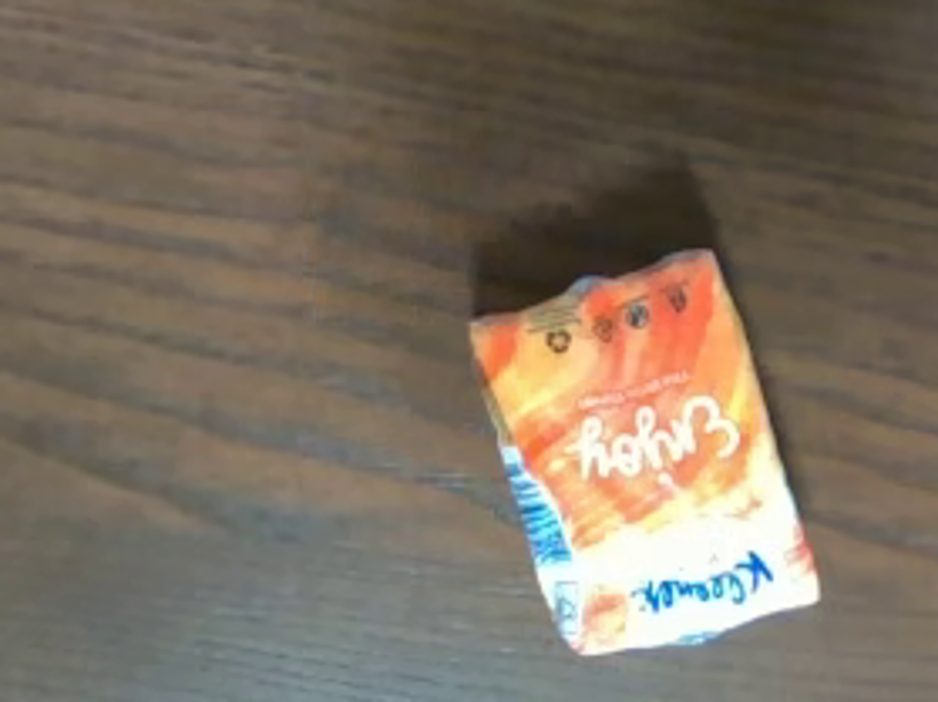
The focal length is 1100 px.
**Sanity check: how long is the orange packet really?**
I'd guess 2.9 inches.

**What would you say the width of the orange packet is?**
Just about 2.0 inches.

